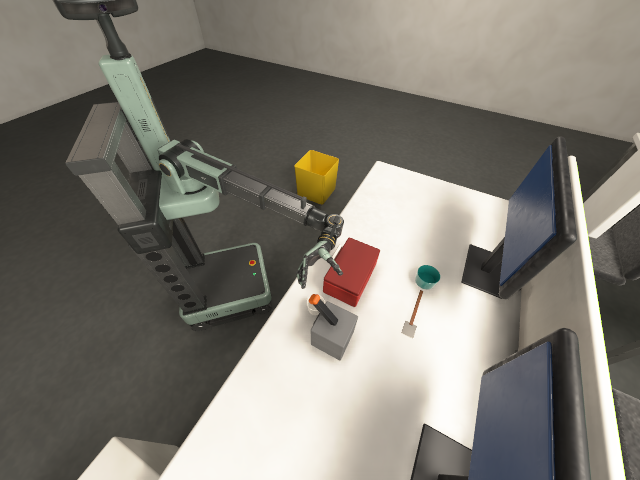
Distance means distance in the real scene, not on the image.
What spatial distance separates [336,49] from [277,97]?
1377 millimetres

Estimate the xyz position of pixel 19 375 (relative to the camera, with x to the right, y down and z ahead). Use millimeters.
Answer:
(-1839, 829, 1659)

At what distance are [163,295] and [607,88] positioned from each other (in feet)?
17.907

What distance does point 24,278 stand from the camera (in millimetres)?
2090

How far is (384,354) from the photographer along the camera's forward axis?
104.2cm

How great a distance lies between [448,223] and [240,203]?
1929 millimetres

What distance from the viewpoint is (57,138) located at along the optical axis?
3360 millimetres

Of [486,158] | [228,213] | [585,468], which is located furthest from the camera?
[486,158]

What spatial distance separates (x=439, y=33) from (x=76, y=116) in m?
5.151

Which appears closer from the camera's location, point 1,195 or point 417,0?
point 1,195

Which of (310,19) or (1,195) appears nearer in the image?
(1,195)

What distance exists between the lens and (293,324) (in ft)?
3.641

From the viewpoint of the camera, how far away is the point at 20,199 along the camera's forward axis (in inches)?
104.32

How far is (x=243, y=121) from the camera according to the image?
3.740 metres

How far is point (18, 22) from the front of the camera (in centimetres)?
336.6

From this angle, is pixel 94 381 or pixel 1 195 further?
pixel 1 195

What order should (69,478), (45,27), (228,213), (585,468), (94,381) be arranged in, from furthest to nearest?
1. (45,27)
2. (228,213)
3. (94,381)
4. (69,478)
5. (585,468)

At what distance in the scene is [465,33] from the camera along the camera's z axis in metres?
3.657

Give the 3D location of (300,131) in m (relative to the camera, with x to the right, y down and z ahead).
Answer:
(-0.259, -1.442, 3.602)

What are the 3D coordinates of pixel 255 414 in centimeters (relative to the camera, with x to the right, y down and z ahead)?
(-21.6, 58.4, 90.7)

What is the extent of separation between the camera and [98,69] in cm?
424.9

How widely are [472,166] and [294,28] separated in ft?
12.554

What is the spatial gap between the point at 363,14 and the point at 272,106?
1.930 metres
